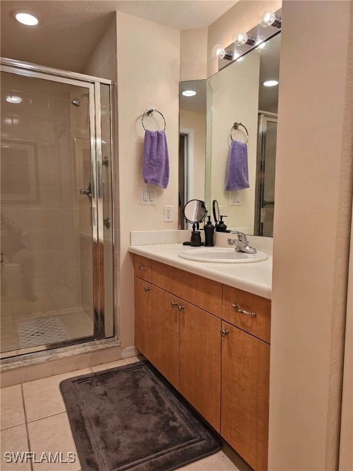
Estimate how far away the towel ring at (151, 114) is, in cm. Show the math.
Edges: (141, 119), (165, 119)
Actual size ≈ 17.7 cm
Size in pixels = 165 − 141 = 24 px
Focal length ≈ 310 px
Distance from the camera = focal length × actual size ÷ size in pixels = 310 × 17.7 ÷ 24 = 228.6 cm
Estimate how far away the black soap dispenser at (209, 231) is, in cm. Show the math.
Edges: (209, 215), (209, 246)
Actual size ≈ 22.0 cm
Size in pixels = 246 − 215 = 31 px
Distance from the camera = focal length × actual size ÷ size in pixels = 310 × 22.0 ÷ 31 = 220.0 cm
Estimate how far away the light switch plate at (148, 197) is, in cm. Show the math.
Edges: (148, 186), (148, 205)
Actual size ≈ 13.8 cm
Size in pixels = 205 − 186 = 19 px
Distance from the camera = focal length × actual size ÷ size in pixels = 310 × 13.8 ÷ 19 = 225.2 cm
